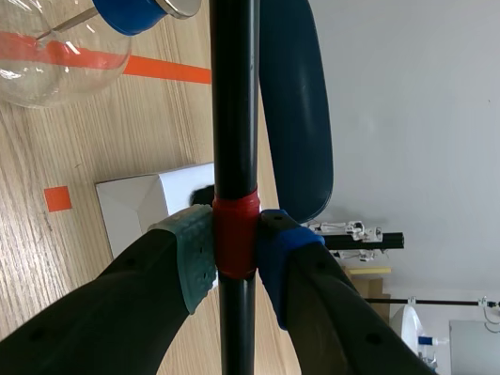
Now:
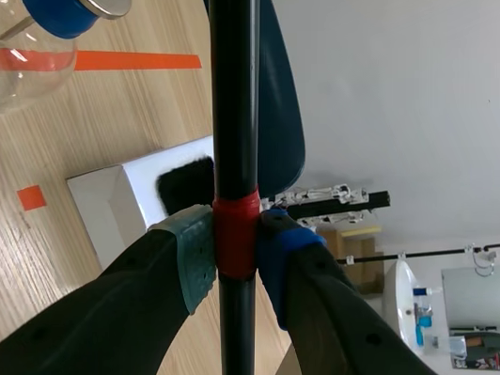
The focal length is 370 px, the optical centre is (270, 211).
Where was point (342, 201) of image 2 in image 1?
[355, 238]
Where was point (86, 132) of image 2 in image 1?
[122, 137]
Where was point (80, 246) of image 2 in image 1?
[99, 256]
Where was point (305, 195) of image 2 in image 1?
[318, 228]
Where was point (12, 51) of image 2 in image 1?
[67, 43]
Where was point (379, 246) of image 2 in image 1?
[387, 288]
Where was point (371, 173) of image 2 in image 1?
[387, 213]
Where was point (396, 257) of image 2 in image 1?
[405, 301]
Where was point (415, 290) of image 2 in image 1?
[421, 339]
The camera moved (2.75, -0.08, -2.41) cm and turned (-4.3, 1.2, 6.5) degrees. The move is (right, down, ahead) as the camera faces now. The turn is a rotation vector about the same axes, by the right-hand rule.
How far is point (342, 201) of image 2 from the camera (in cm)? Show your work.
Match in image 1: (355, 238)
Lens distortion: small
With the camera's turn undone = (355, 238) rotated by (4.3, -1.2, -6.5) degrees = (348, 201)
Disparity in x = 348 - 342 = 6 px, too small to triangulate
Depth by eye: about 192.2 cm
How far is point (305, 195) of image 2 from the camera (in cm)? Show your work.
Match in image 1: (318, 228)
Lens distortion: small
With the camera's turn undone = (318, 228) rotated by (4.3, -1.2, -6.5) degrees = (310, 195)
Disparity in x = 310 - 305 = 5 px, too small to triangulate
Depth by eye: about 200.4 cm
